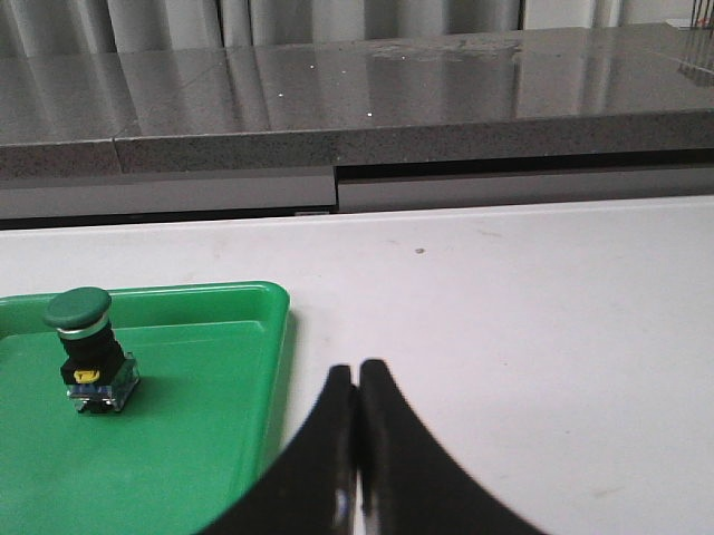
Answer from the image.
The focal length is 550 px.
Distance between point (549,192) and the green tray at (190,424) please I get 44.3 cm.
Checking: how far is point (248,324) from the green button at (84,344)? I get 13.1 cm.
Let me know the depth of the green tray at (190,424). 34.8 cm from the camera.
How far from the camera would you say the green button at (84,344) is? I'd estimate 33.1 cm.
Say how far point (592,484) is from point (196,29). approx 108.4 cm
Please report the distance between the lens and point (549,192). 60.3 cm from the camera.
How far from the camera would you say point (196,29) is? Around 110.5 cm.
